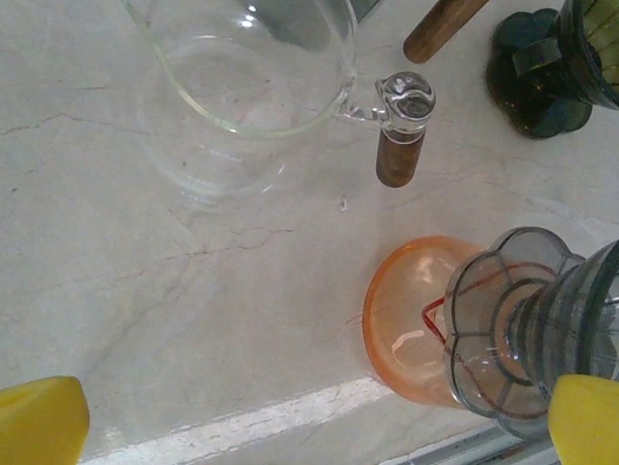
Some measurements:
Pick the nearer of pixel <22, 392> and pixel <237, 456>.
Pixel <22, 392>
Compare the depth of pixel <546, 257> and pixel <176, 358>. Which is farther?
Pixel <176, 358>
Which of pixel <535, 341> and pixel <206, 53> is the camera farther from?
Pixel <206, 53>
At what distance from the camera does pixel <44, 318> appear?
Roughly 23.2cm
